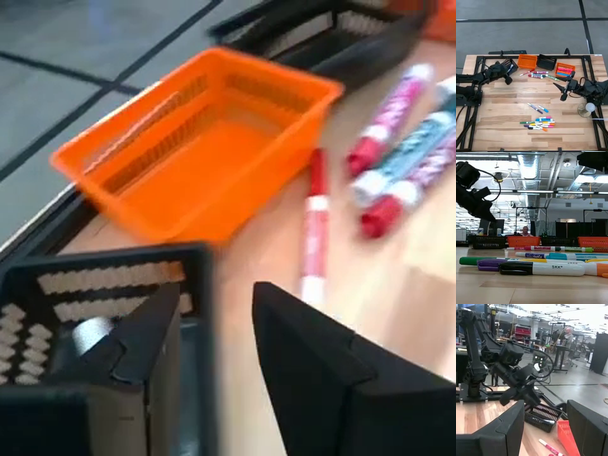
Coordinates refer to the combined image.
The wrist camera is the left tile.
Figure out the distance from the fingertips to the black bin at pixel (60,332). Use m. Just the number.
0.149

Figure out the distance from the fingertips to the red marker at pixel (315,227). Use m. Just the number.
0.154

